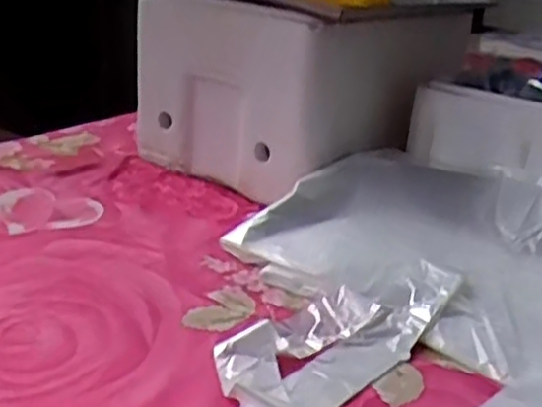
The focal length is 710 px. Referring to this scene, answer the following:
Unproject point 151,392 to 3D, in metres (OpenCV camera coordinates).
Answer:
(-0.088, 0.139, 0.525)

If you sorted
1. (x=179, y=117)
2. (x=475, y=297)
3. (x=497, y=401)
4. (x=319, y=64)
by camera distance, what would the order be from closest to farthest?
(x=497, y=401) → (x=475, y=297) → (x=319, y=64) → (x=179, y=117)

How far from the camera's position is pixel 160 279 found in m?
0.669

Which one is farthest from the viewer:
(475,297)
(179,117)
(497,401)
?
(179,117)

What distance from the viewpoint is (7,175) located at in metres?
0.842

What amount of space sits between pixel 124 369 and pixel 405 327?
237 millimetres

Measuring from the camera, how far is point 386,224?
2.448 ft

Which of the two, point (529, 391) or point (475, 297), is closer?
point (529, 391)

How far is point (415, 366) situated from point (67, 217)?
0.405 m

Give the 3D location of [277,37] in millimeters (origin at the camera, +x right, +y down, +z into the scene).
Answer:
(7, -178, 762)

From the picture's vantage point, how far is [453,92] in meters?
0.867

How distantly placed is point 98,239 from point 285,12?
0.993ft

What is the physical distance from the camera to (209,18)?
2.616 feet

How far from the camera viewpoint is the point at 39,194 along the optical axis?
0.813 meters

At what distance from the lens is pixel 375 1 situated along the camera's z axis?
83.8cm

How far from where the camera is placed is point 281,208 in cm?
74.2

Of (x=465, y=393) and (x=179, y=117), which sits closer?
(x=465, y=393)

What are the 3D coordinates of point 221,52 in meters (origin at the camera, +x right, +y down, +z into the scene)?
(-0.057, -0.173, 0.813)

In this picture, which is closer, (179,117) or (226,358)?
(226,358)

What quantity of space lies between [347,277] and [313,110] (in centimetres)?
24.8

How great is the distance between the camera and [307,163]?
2.820 feet

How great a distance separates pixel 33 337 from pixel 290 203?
0.966ft

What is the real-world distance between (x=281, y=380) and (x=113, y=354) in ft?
0.435
